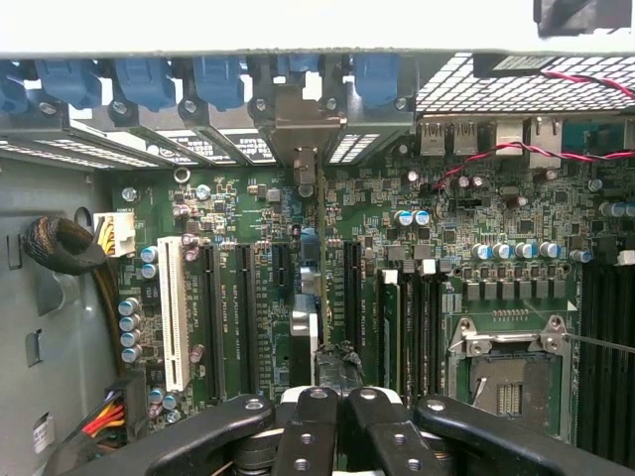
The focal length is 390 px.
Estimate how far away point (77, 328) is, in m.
0.199
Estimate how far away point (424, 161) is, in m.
0.220
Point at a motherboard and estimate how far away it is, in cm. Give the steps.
Position in the image: (446, 287)
Edge pixels: (119, 279), (581, 291)
Size in pixels = sqrt((581 - 119)^2 + (291 - 279)^2) = 462 px
True size ≈ 27.3 cm
Distance from the camera = focal length * true size / size in pixels = 390 * 27.3 / 462 = 23.0 cm
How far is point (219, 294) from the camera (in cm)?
22.5
